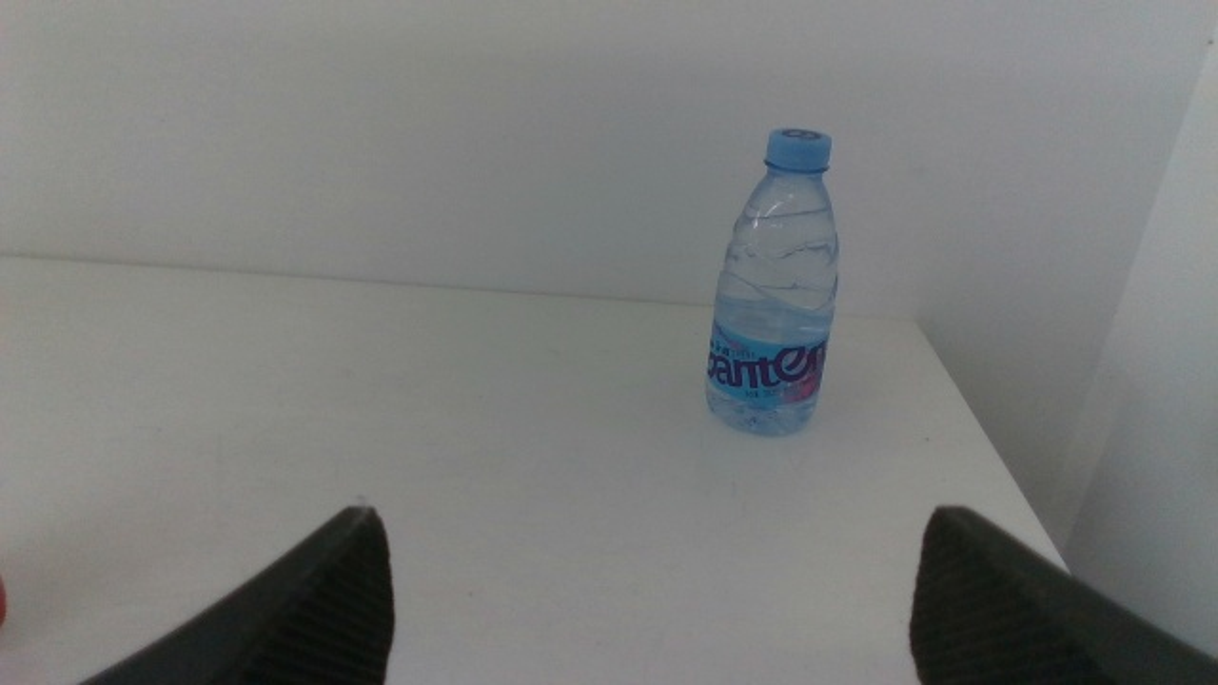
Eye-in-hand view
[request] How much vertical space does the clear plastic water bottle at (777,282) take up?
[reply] 16.7 centimetres.
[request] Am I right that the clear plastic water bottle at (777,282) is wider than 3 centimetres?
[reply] Yes.
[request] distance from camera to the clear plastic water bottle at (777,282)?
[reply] 44.5 centimetres.
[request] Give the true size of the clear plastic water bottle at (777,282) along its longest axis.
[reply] 16.7 centimetres.
